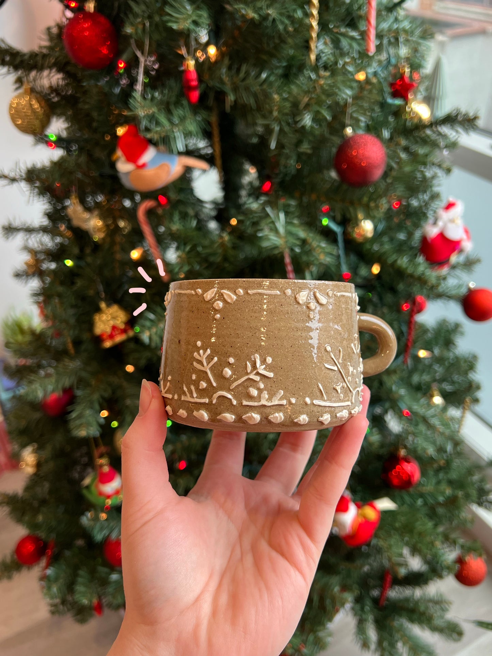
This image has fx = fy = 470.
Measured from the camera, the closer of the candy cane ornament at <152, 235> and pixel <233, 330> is pixel <233, 330>.
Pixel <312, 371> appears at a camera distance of 294 mm.
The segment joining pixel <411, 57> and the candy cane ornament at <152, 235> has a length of 317 mm.
